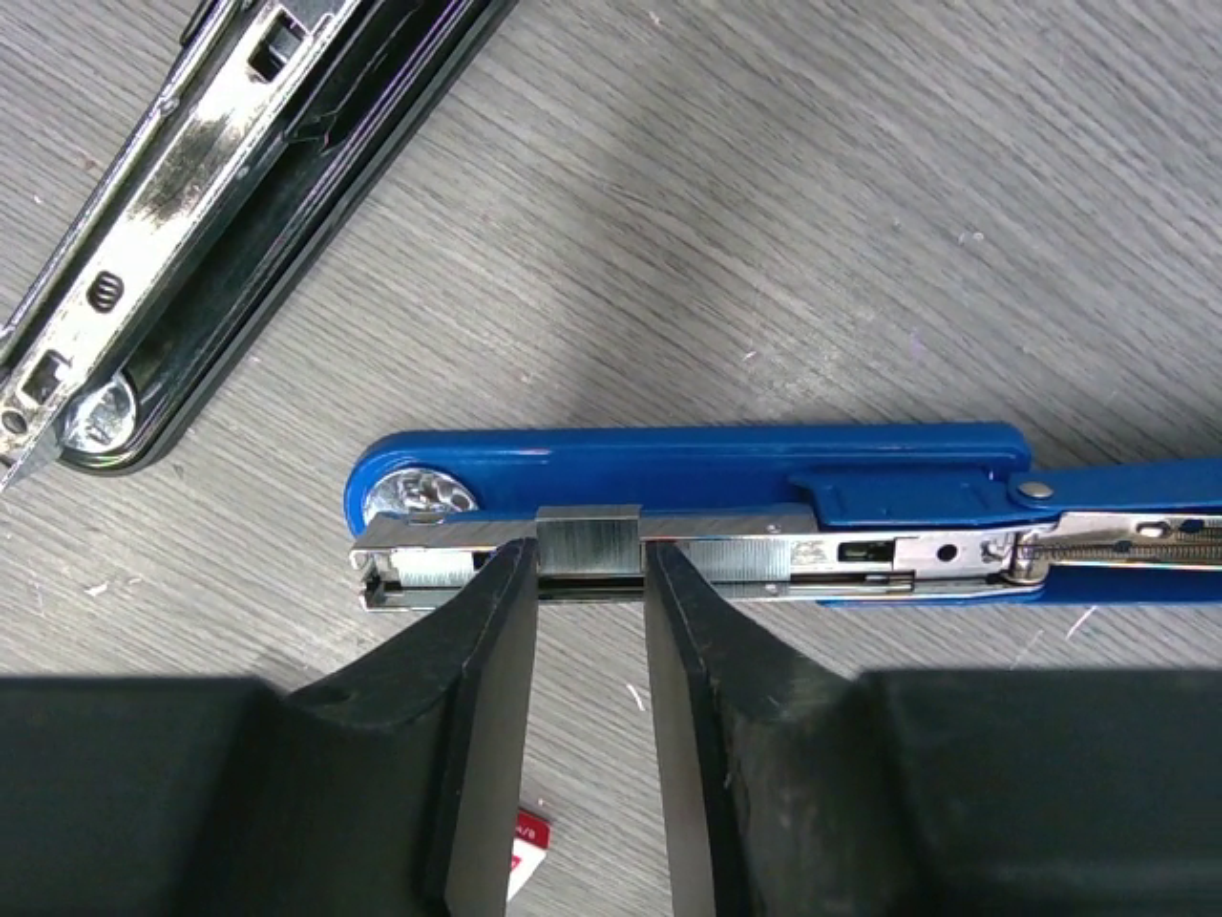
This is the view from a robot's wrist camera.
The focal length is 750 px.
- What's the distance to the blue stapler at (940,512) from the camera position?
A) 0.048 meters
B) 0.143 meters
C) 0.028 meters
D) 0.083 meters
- B
